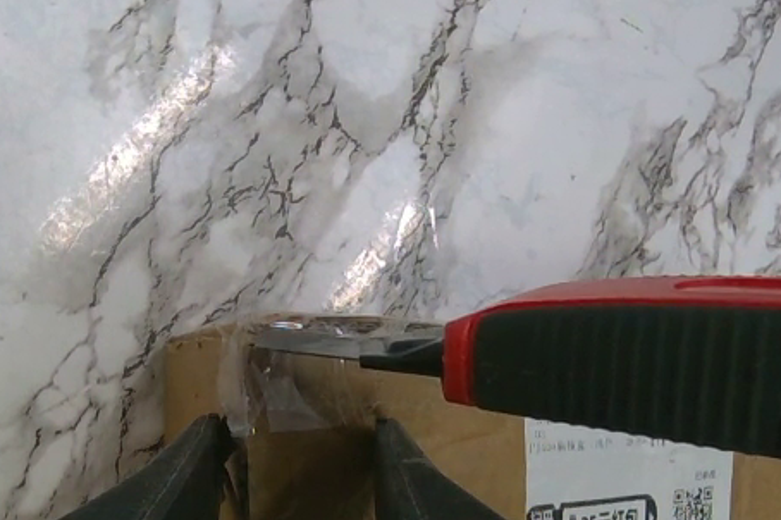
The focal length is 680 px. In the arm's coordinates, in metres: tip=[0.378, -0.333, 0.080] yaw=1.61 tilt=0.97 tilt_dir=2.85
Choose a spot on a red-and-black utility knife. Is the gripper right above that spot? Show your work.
Red-and-black utility knife: at (747, 365)
Going straight down, the gripper lands at: (297, 434)
Offset right in the picture ≈ 0.012 m
Offset up in the picture ≈ 0.015 m
Picture right, in the arm's axes = (cos(yaw), sin(yaw)) = (cos(1.61), sin(1.61)) = (-0.039, 0.999)
Picture up, in the arm's axes = (-sin(yaw), cos(yaw)) = (-0.999, -0.039)
Move = offset right × picture right + offset up × picture up = 0.012 × (-0.039, 0.999) + 0.015 × (-0.999, -0.039) = (-0.015, 0.011) m
New position = tip + move = (0.378, -0.333) + (-0.015, 0.011) = (0.363, -0.322) m
Distance to move = √((-0.015)² + 0.011²) = 0.019 m
Lined up (within 0.02 m)? 0.019 < 0.02, so yes
